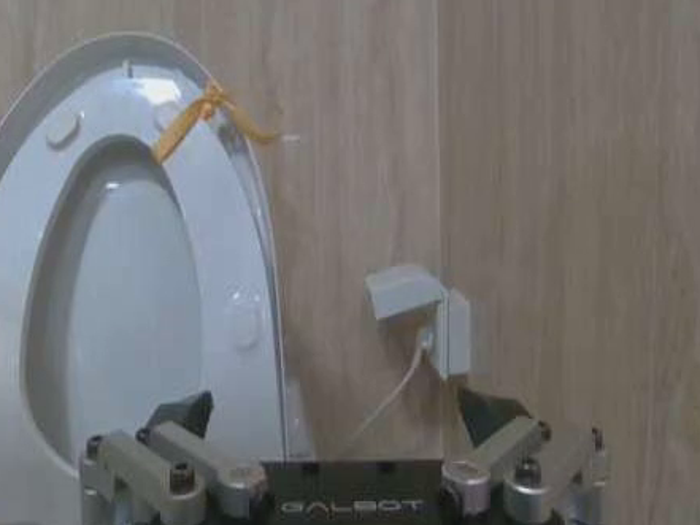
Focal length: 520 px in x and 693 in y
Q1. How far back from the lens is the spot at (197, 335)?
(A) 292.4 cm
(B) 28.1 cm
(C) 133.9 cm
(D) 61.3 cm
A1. (D)

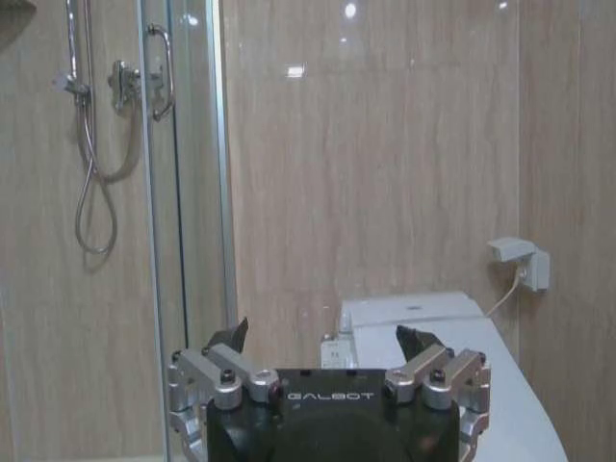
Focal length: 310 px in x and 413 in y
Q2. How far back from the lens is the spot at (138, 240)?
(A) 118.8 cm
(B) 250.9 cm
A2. (A)

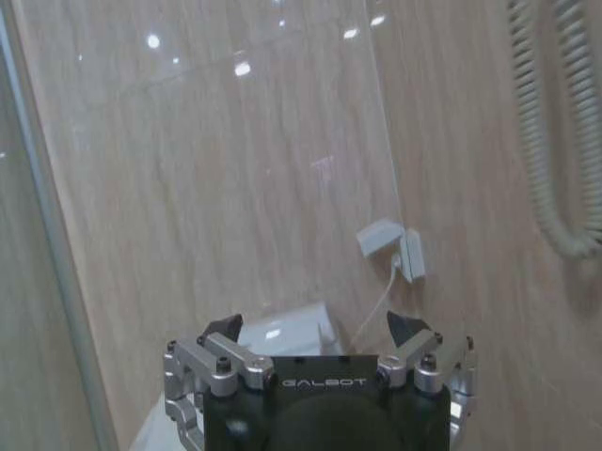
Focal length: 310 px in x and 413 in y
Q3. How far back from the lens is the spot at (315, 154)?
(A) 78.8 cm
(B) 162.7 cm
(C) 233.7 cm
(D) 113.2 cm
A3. (A)

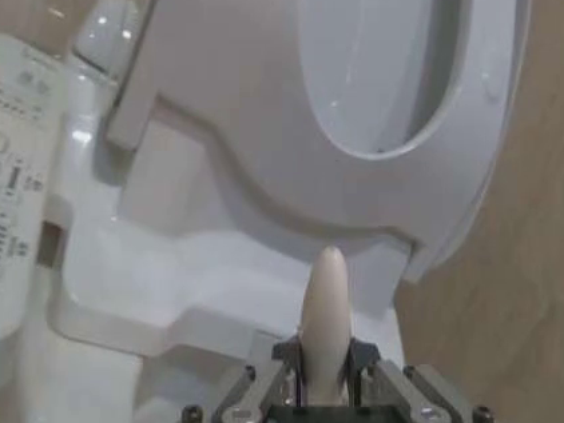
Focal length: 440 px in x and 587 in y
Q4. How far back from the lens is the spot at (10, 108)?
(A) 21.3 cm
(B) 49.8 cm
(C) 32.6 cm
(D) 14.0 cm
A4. (C)

